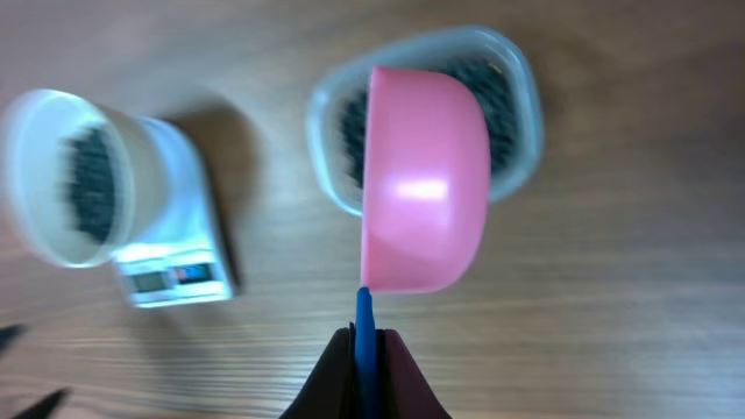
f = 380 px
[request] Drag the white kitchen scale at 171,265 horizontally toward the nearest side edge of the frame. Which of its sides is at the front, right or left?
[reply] Left.
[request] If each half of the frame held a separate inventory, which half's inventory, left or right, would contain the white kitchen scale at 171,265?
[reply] Left.
